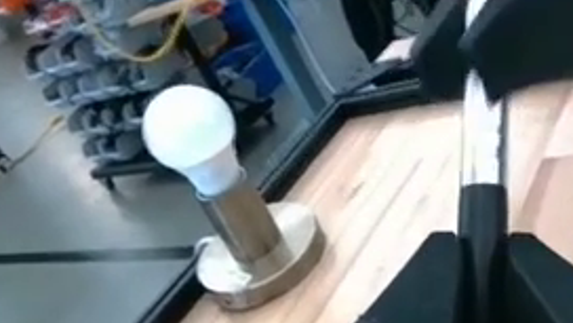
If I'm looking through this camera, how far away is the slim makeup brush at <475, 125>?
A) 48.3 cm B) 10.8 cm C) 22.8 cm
B
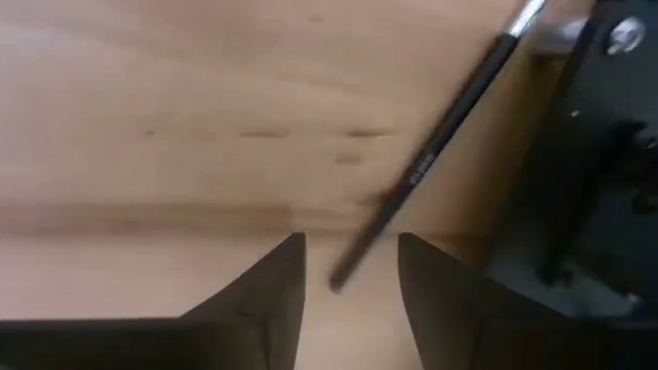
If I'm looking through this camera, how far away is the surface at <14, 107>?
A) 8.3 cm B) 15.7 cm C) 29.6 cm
A
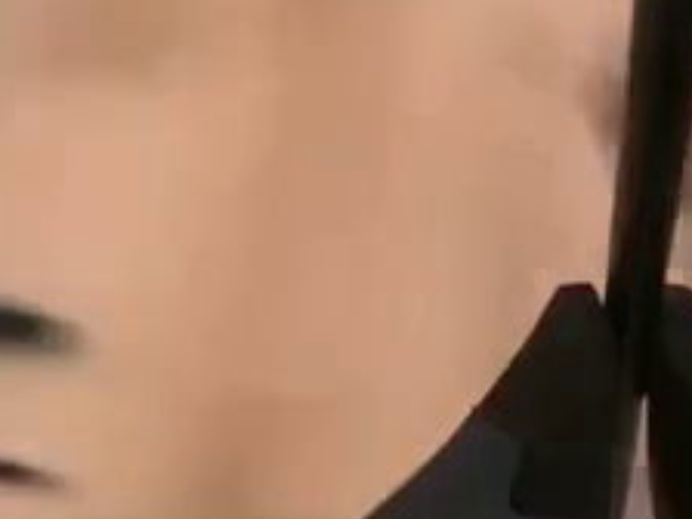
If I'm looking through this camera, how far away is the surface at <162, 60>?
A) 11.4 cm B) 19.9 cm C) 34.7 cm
C
